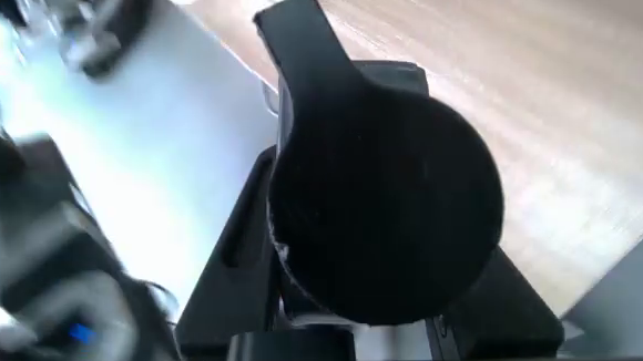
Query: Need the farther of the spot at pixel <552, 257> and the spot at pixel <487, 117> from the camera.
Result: Looks like the spot at pixel <487, 117>.
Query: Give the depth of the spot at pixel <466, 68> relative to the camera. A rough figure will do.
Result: I'd estimate 42cm.
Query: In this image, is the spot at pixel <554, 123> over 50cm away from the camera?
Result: nope
